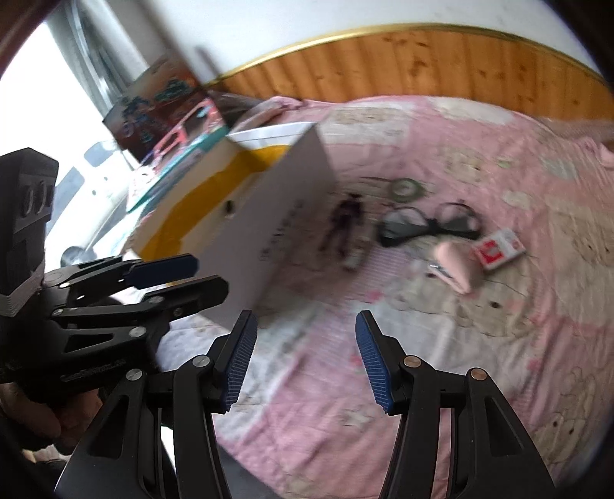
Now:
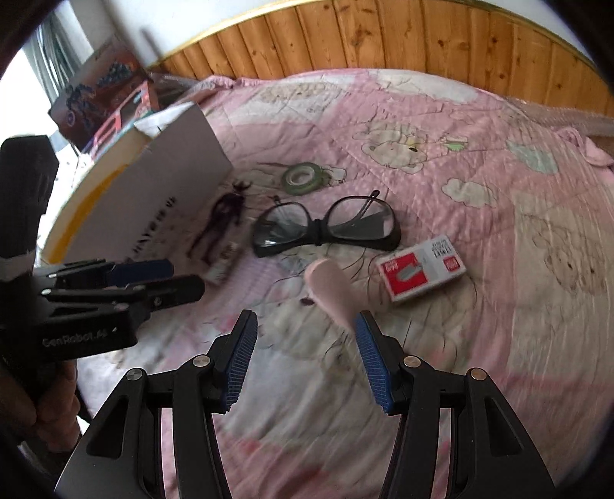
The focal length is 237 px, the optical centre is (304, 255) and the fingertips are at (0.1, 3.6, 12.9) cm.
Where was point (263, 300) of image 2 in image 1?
[398, 277]
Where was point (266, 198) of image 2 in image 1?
[378, 205]
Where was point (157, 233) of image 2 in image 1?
[289, 229]
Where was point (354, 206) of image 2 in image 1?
[450, 209]
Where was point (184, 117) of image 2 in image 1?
[308, 134]
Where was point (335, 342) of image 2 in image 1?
[455, 301]
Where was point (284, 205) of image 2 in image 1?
[400, 209]
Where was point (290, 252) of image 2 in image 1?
[409, 242]
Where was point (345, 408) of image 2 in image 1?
[467, 345]
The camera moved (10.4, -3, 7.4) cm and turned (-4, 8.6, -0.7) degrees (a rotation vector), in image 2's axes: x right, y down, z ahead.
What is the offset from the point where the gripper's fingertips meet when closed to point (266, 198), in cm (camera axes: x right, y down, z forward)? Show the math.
Match in image 1: (378, 205)
Lens distortion: too large to triangulate
Estimated depth ≈ 26.8 cm
Right of the camera ≈ -4.4 cm
Down from the camera ≈ -6.6 cm
Offset = (right, down, depth) − fingertips = (-4.4, -6.6, 26.8) − (0.1, 3.6, 12.9) = (-4.5, -10.2, 13.9) cm
Between the fingers? no
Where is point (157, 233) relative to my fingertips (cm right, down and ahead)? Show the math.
Match in image 1: (289, 229)
Lens distortion: too large to triangulate
Estimated depth ≈ 24.0 cm
Right of the camera ≈ -17.3 cm
Down from the camera ≈ -2.5 cm
Offset = (right, down, depth) − fingertips = (-17.3, -2.5, 24.0) − (0.1, 3.6, 12.9) = (-17.4, -6.1, 11.1) cm
Between the fingers? no
